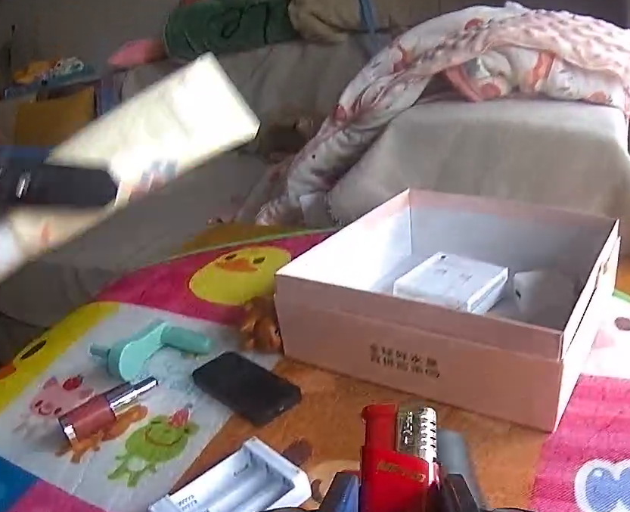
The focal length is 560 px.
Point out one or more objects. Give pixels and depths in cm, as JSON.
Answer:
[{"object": "lipstick", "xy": [109, 411], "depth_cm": 35.5}, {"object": "open pink box", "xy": [432, 364], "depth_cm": 32.5}, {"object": "small white box", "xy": [453, 283], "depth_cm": 42.4}, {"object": "white battery charger", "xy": [232, 492], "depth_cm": 28.1}, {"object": "floral blanket", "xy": [508, 54], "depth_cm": 54.9}, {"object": "black phone", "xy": [246, 388], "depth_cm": 37.0}]

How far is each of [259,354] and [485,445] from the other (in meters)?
0.188

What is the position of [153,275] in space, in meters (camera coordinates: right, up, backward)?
(-0.170, -0.016, -0.576)

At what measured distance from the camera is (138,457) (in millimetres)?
329

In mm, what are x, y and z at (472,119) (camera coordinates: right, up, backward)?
(156, 144, -553)

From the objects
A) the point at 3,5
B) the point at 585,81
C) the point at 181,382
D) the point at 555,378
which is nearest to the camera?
the point at 555,378

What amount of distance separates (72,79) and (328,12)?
1078mm

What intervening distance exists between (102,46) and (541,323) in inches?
74.82

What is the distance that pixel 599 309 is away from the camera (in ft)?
1.193

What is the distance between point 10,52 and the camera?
209.8 cm

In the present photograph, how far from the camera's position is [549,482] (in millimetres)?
260

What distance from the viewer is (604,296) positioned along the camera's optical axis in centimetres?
38.1

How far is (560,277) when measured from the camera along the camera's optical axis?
16.69 inches

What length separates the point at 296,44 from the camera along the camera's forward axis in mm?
1281

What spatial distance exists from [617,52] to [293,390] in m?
0.491

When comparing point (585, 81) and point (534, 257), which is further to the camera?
point (585, 81)

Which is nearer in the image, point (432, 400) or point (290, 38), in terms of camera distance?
point (432, 400)

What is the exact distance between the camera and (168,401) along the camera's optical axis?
37.7 cm
